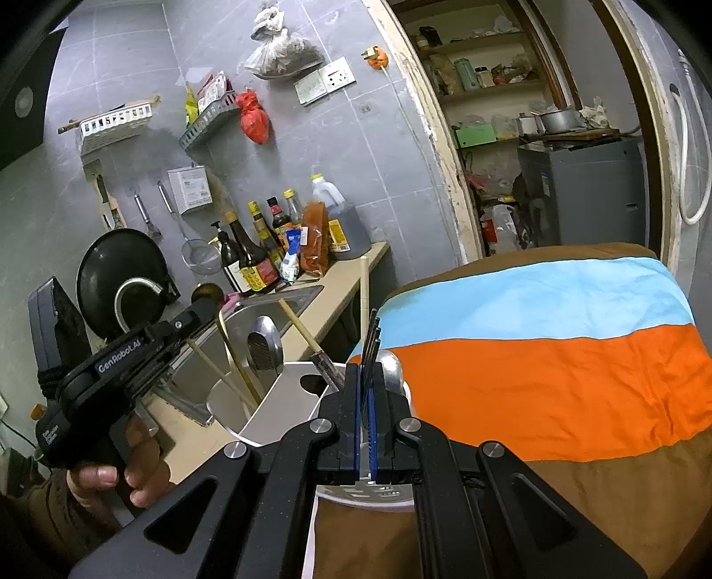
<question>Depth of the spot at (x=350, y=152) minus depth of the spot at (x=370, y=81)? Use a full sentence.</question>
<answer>The offset in depth of the spot at (x=350, y=152) relative to the spot at (x=370, y=81) is 14.0 centimetres.</answer>
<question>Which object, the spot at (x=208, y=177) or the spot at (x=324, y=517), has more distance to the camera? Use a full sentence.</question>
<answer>Looking at the spot at (x=208, y=177) and the spot at (x=324, y=517), the one further back is the spot at (x=208, y=177).</answer>
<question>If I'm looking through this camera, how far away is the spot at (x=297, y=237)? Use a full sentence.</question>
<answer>The depth of the spot at (x=297, y=237) is 78.9 centimetres.</answer>
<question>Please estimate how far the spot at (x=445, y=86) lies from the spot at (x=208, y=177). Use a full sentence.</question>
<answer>The segment joining the spot at (x=445, y=86) and the spot at (x=208, y=177) has a length of 157.7 centimetres.</answer>
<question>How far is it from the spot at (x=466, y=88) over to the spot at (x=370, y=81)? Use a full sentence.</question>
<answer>The spot at (x=466, y=88) and the spot at (x=370, y=81) are 133.5 centimetres apart.</answer>
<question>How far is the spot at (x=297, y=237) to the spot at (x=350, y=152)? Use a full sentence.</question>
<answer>The distance of the spot at (x=297, y=237) from the spot at (x=350, y=152) is about 29.1 centimetres.</answer>
